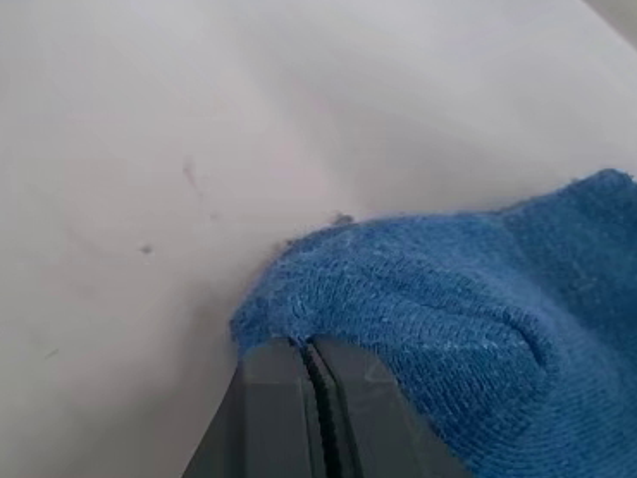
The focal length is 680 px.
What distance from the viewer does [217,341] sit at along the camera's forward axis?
4.24 inches

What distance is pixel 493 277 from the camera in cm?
13.5

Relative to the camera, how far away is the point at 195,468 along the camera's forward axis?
0.220 feet

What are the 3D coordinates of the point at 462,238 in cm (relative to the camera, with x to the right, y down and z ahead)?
(3.0, 0.0, 14.7)

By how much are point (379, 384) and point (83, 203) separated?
0.064 m

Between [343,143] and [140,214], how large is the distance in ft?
0.201

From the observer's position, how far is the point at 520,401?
109mm

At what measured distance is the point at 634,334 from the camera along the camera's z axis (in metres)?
0.158

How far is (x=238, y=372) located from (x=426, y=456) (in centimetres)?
2.7

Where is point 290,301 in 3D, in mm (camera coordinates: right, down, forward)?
(-5, 10, 110)

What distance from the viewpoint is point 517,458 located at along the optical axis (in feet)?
0.358

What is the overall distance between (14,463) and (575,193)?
15.4 cm

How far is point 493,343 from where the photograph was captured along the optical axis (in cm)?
11.0

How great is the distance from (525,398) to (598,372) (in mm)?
34

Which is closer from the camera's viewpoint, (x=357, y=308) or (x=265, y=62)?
(x=357, y=308)

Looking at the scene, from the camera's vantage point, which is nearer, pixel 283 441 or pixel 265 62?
pixel 283 441

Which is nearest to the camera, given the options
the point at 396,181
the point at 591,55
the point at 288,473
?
the point at 288,473

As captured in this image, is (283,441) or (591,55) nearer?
(283,441)

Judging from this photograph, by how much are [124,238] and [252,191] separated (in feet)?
0.101

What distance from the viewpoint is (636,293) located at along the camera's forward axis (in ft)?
0.541

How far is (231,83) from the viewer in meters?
0.158

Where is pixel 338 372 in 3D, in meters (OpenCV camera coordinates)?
(0.002, 0.016, 0.081)

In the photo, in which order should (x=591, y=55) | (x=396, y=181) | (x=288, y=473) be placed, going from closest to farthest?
(x=288, y=473)
(x=396, y=181)
(x=591, y=55)
